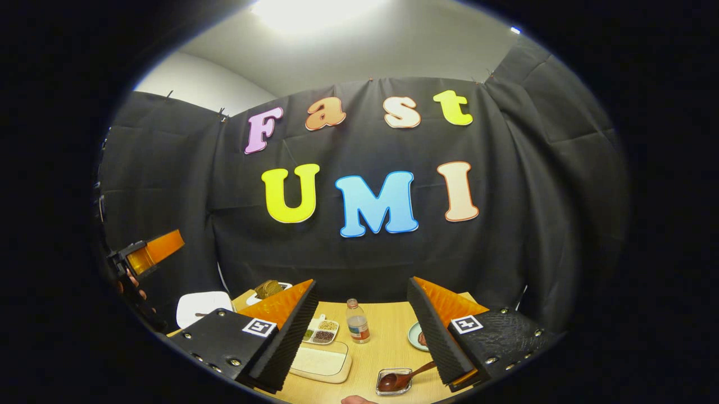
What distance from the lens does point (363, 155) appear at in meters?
0.852

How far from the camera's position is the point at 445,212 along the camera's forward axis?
0.774 metres

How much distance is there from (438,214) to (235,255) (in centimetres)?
112.4

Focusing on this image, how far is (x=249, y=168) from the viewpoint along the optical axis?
34.08 inches

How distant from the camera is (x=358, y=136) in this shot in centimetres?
86.5

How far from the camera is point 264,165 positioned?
89.2 cm

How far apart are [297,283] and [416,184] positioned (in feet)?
2.748

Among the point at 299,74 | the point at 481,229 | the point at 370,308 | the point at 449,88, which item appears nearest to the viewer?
the point at 370,308

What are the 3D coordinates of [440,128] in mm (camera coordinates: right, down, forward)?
(423, -466, 815)

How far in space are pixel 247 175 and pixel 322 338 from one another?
0.966 metres

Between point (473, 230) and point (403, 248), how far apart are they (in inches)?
14.12

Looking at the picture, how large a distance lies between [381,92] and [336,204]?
2.649 feet

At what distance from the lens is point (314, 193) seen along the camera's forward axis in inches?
33.90

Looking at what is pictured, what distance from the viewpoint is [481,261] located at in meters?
0.724

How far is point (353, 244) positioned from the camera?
82.7 cm

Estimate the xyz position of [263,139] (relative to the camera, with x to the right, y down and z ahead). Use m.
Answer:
(-0.575, -0.440, 0.886)

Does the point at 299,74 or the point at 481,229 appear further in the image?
the point at 299,74

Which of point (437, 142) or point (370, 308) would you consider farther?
point (437, 142)

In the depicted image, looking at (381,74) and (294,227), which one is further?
(381,74)

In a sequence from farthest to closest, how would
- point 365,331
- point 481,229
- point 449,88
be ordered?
1. point 449,88
2. point 481,229
3. point 365,331

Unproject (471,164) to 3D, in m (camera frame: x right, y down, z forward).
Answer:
(0.561, -0.241, 0.774)

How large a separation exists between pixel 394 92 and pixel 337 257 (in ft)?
3.625

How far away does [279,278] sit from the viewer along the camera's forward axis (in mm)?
863
